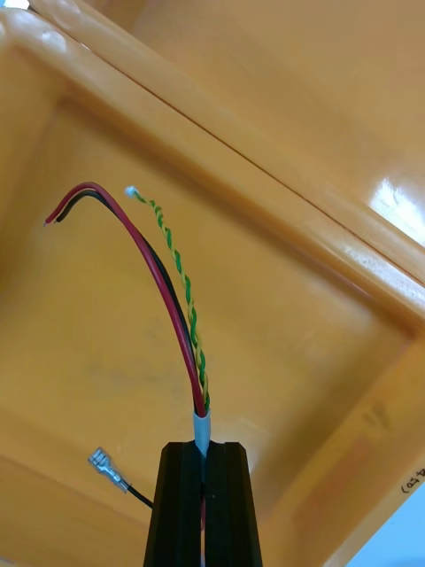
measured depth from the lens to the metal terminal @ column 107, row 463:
11.1 inches
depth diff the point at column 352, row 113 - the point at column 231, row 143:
2.3 inches
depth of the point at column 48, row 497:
10.9 inches
